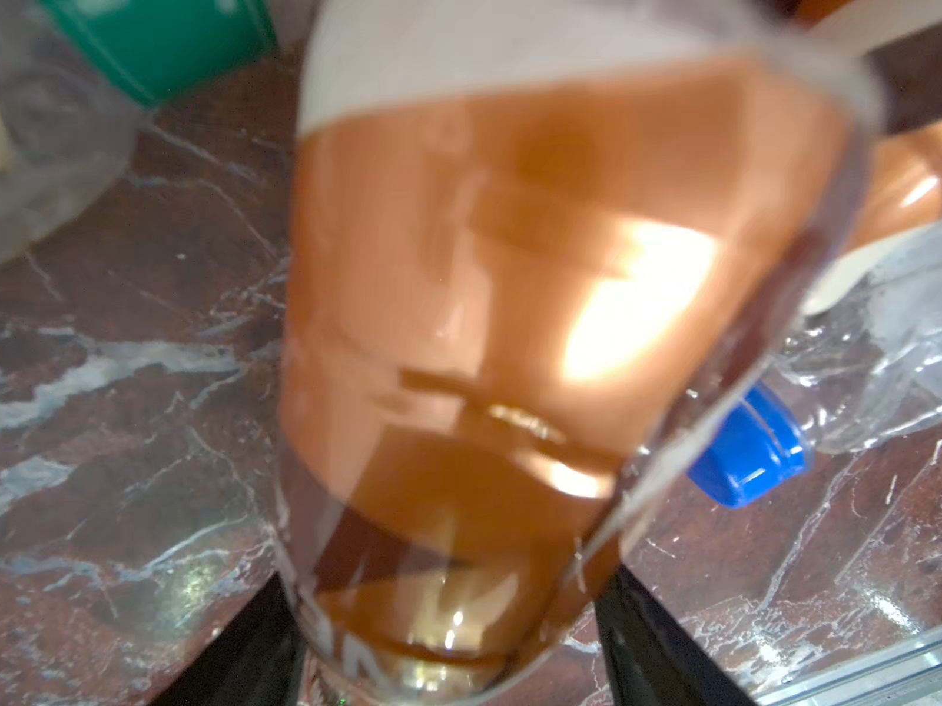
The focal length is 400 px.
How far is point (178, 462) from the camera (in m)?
0.10
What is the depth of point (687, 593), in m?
0.16
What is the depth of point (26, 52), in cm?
6.3
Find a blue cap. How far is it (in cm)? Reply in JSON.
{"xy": [758, 452], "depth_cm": 9.2}
